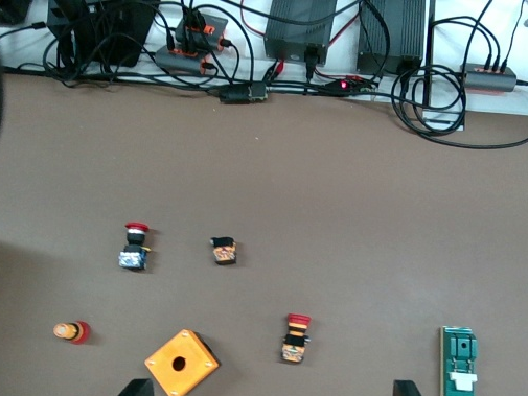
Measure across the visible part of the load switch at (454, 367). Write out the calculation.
Physical size ≈ 5.1 cm
Edge pixels: (440, 367), (475, 367)
Apparent size = 475 - 440 = 35 px
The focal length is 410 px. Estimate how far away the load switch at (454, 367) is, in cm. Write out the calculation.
Depth = focal length × physical size / apparent size = 410 × 5.1 / 35 = 59.7 cm
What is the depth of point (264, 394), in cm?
65.0
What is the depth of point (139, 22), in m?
0.823
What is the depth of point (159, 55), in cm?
78.6
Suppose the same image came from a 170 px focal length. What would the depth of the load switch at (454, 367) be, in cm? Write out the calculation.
Depth = focal length × physical size / apparent size = 170 × 5.1 / 35 = 24.8 cm
